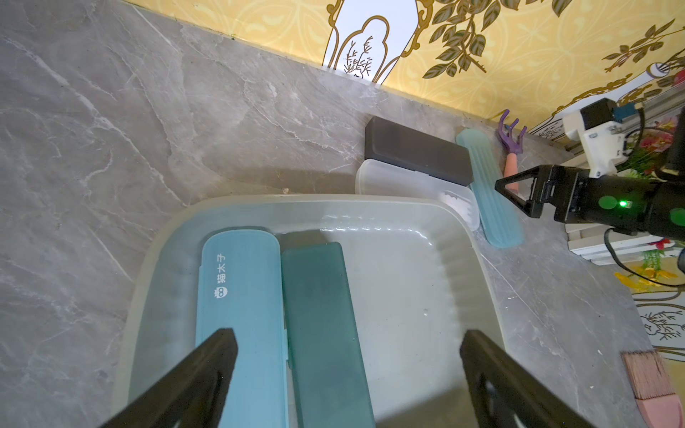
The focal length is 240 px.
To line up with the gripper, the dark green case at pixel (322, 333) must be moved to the right in this image.
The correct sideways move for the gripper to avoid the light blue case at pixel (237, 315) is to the right.
